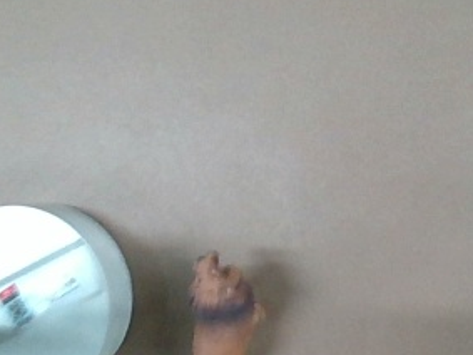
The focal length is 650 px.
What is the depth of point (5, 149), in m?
0.410
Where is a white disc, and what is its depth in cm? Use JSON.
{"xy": [32, 305], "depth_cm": 37.8}
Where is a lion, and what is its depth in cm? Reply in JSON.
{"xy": [221, 344], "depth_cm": 34.5}
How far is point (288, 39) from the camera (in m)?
0.375
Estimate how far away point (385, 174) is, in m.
0.376
